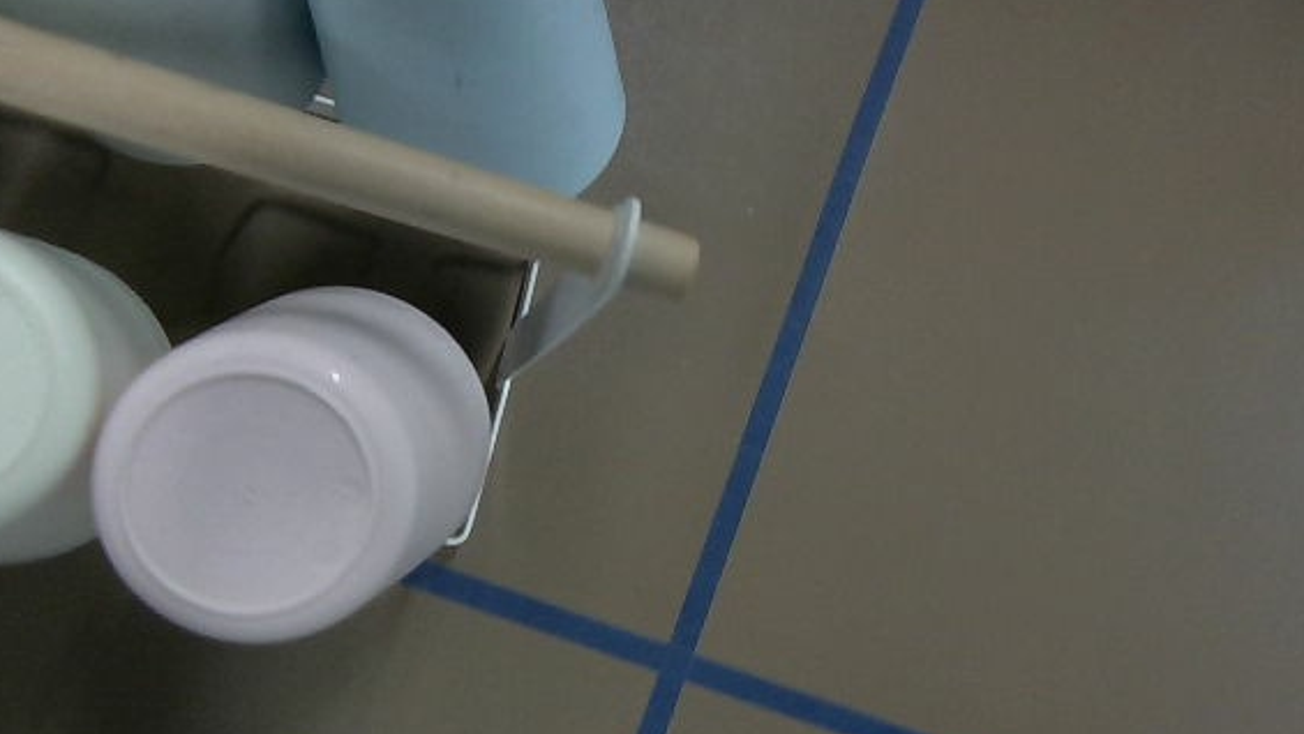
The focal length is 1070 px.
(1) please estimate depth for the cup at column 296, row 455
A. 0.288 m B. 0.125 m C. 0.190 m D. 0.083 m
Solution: C
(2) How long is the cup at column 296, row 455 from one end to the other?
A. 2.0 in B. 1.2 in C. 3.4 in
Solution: C
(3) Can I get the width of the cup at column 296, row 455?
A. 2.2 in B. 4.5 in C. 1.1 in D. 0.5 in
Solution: A
